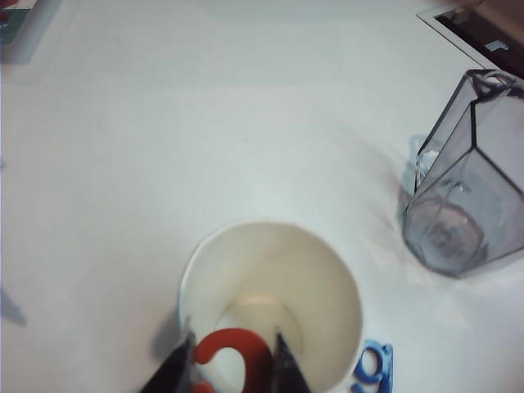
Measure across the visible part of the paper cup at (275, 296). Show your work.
Actual size ≈ 7.2 cm
Endpoints: (191, 259), (363, 334)
Apparent size = √((363 − 191)² + (334 − 259)²) = 188 px
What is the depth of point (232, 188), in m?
0.273
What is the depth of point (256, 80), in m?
0.336
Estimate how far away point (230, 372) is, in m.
0.197
